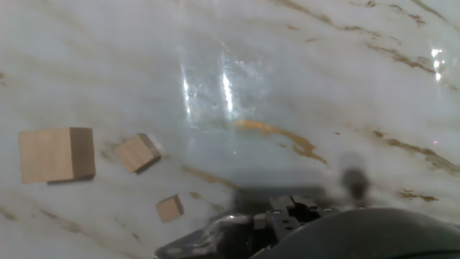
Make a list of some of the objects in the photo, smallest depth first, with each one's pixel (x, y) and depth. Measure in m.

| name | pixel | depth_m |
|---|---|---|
| wooden cube | [51, 155] | 0.304 |
| wooden cube | [136, 153] | 0.322 |
| wooden cube | [168, 209] | 0.343 |

